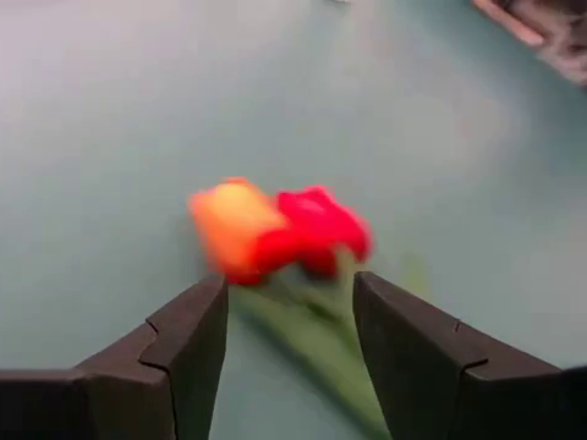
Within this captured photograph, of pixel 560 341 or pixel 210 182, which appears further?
pixel 560 341

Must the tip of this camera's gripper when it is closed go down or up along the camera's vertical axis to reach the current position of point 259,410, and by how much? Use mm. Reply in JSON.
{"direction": "down", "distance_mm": 47}

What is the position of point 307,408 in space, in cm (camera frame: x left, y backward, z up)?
(-0.5, -14.4, -6.9)

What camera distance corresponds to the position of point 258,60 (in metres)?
0.261

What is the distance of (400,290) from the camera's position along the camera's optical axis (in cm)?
9.4

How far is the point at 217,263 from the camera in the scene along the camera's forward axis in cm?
14.5

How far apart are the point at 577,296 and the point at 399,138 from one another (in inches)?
5.69

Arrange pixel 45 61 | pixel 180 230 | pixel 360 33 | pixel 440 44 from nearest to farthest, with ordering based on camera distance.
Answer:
pixel 180 230, pixel 45 61, pixel 360 33, pixel 440 44

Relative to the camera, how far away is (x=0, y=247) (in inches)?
5.12

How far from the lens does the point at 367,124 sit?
10.63 inches

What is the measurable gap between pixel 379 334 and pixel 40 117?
0.552 feet

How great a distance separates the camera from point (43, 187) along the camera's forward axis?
0.490ft

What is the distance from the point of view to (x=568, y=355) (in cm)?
22.0

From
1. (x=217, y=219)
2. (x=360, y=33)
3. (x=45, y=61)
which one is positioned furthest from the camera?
(x=360, y=33)

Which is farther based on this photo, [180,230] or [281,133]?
[281,133]

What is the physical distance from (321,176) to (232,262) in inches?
3.76

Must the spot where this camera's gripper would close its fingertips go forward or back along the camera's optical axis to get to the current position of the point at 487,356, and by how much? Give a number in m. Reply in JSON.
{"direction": "back", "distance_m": 0.045}

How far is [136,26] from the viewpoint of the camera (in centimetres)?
23.0

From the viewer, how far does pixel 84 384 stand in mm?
33

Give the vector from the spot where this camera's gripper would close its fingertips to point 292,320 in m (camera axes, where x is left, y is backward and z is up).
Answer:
(0.001, -0.046, -0.020)

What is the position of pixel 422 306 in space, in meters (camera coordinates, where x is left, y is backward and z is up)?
(-0.027, -0.085, -0.018)

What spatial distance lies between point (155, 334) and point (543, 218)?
29.9 centimetres

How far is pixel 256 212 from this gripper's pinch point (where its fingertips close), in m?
0.047

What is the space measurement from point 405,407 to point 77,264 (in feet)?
0.390

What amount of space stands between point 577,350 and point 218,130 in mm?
227

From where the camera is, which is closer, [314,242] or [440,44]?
[314,242]

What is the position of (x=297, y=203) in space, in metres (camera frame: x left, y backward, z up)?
(-0.001, -0.167, 0.007)
